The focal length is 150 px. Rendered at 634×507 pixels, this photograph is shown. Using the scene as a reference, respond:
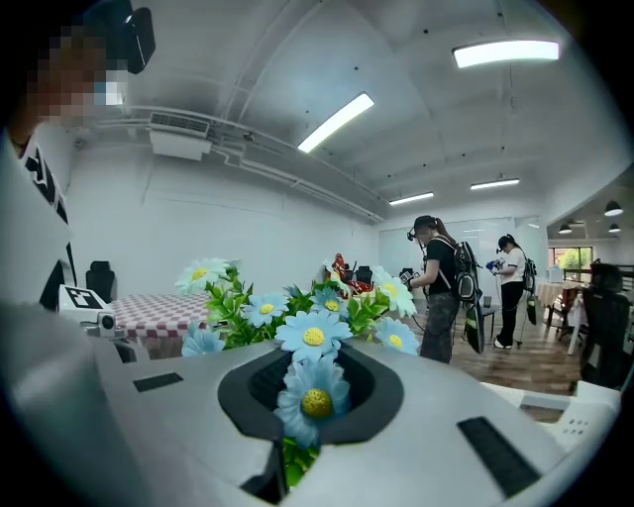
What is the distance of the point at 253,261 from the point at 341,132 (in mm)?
3142

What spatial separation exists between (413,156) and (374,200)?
2.221 m

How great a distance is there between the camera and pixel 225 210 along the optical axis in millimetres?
2378

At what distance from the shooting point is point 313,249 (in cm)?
365.2

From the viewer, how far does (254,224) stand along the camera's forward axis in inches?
107.49

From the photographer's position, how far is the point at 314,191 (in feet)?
10.541

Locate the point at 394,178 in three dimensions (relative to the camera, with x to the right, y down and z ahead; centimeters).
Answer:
(231.7, -236.0, 388.3)

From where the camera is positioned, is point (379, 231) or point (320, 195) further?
point (379, 231)

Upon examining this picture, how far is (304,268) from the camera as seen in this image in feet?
11.371

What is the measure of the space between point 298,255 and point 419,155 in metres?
3.883

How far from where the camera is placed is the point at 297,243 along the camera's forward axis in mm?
3363

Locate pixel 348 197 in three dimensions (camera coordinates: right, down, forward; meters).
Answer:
(0.902, -1.767, 4.193)

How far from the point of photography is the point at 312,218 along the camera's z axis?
3.644 m

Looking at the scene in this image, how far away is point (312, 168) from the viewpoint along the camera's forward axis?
132.13 inches

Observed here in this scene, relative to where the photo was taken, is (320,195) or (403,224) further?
(403,224)

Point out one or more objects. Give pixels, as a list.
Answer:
- flowers (311, 337)

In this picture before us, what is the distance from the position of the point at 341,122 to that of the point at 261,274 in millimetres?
2803
